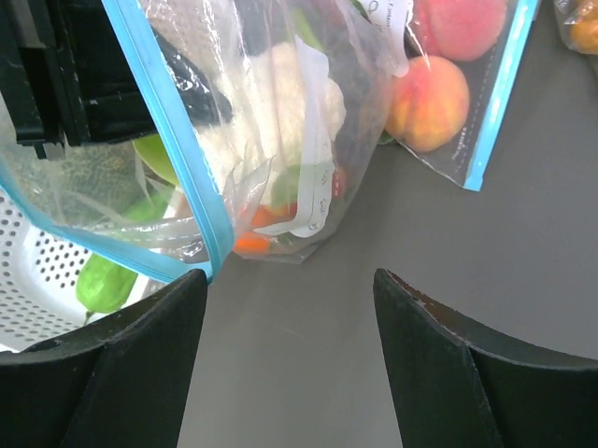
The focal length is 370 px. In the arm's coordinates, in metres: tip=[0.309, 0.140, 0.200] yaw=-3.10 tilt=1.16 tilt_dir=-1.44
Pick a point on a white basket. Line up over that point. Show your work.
White basket: pixel (40, 308)
Spot straight below the gripper: (334, 306)
Gap right in the image ≈ -0.290 m
Gap up in the image ≈ -0.001 m
Image right, in the arm's axes = (cos(yaw), sin(yaw)) = (cos(-3.10), sin(-3.10)) = (-0.999, -0.042)
Image up, in the arm's axes = (-sin(yaw), cos(yaw)) = (0.042, -0.999)
Move = gap right * image right + gap up * image up = -0.290 * (-0.999, -0.042) + (-0.001) * (0.042, -0.999) = (0.290, 0.013) m
Target = tip + move = (0.309, 0.140) + (0.290, 0.013) = (0.599, 0.153) m
Length of the move = sqrt(0.290^2 + 0.013^2) = 0.290 m
Lined up before the move (within 0.02 m)? 0.290 >= 0.02, so no
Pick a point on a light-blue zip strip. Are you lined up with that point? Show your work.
Light-blue zip strip: pixel (516, 42)
Spot straight below the gripper: (334, 306)
Gap right in the image ≈ 0.153 m
Gap up in the image ≈ 0.196 m
Image right, in the arm's axes = (cos(yaw), sin(yaw)) = (cos(-3.10), sin(-3.10)) = (-0.999, -0.042)
Image up, in the arm's axes = (-sin(yaw), cos(yaw)) = (0.042, -0.999)
Move = gap right * image right + gap up * image up = 0.153 * (-0.999, -0.042) + 0.196 * (0.042, -0.999) = (-0.145, -0.202) m
Target = tip + move = (0.309, 0.140) + (-0.145, -0.202) = (0.164, -0.062) m
Length of the move = sqrt((-0.145)^2 + (-0.202)^2) = 0.249 m
Lined up (within 0.02 m)? 0.249 >= 0.02, so no
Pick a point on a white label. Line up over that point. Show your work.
White label: pixel (389, 25)
Spot straight below the gripper: (334, 306)
Gap right in the image ≈ 0.055 m
Gap up in the image ≈ 0.195 m
Image right, in the arm's axes = (cos(yaw), sin(yaw)) = (cos(-3.10), sin(-3.10)) = (-0.999, -0.042)
Image up, in the arm's axes = (-sin(yaw), cos(yaw)) = (0.042, -0.999)
Move = gap right * image right + gap up * image up = 0.055 * (-0.999, -0.042) + 0.195 * (0.042, -0.999) = (-0.047, -0.197) m
Target = tip + move = (0.309, 0.140) + (-0.047, -0.197) = (0.262, -0.057) m
Length of the move = sqrt((-0.047)^2 + (-0.197)^2) = 0.203 m
Lined up before the move (within 0.02 m)? 0.203 >= 0.02, so no
